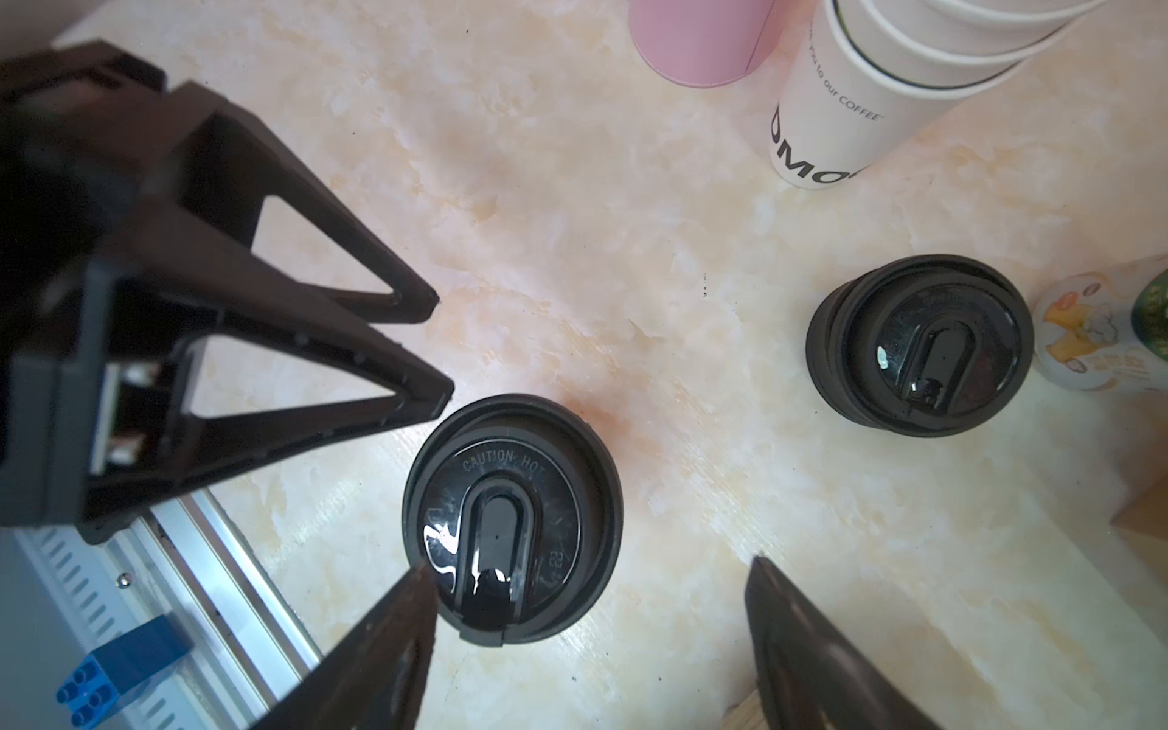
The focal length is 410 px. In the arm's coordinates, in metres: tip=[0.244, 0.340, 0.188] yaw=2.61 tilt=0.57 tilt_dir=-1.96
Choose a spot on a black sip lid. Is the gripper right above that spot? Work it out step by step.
Black sip lid: pixel (922, 333)
Spot straight below the gripper: (600, 509)
Offset right in the picture: about 0.155 m
Offset up in the picture: about 0.066 m
Picture right, in the arm's axes = (cos(yaw), sin(yaw)) = (cos(2.61), sin(2.61)) = (-0.862, 0.507)
Picture up, in the arm's axes = (-sin(yaw), cos(yaw)) = (-0.507, -0.862)
Move = offset right * picture right + offset up * picture up = 0.155 * (-0.862, 0.507) + 0.066 * (-0.507, -0.862) = (-0.167, 0.022) m
New position = tip + move = (0.244, 0.340) + (-0.167, 0.022) = (0.077, 0.362) m
Distance to move = sqrt((-0.167)^2 + 0.022^2) = 0.168 m
Lined up (within 0.02 m)? 0.168 >= 0.02, so no
